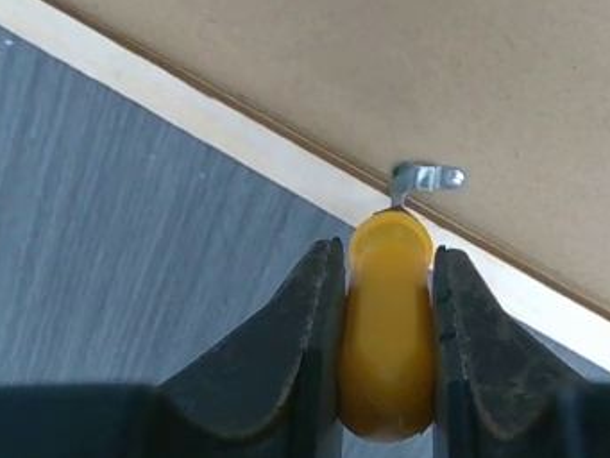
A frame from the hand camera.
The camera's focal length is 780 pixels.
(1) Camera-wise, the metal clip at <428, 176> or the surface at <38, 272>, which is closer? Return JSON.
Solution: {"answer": "metal clip at <428, 176>"}
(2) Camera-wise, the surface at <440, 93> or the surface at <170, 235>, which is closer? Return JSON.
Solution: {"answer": "surface at <440, 93>"}
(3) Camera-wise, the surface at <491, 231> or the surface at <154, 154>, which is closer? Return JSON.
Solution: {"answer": "surface at <491, 231>"}
